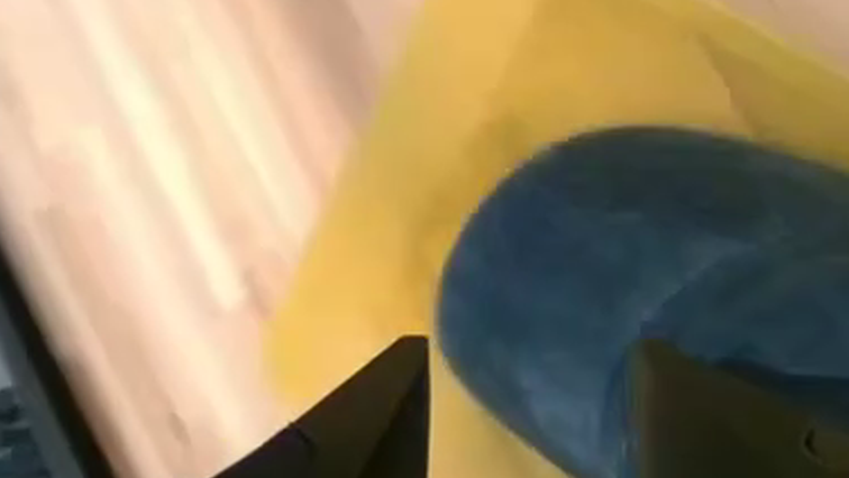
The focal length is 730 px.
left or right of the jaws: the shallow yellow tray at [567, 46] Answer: Right, judging by the image.
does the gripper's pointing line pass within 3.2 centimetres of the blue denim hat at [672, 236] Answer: No
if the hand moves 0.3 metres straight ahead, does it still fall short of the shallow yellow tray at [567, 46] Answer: No
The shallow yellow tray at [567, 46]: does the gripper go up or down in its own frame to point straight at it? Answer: It's up in the gripper's frame.
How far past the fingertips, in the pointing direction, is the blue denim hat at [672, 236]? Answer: That'd be 3.8 inches.
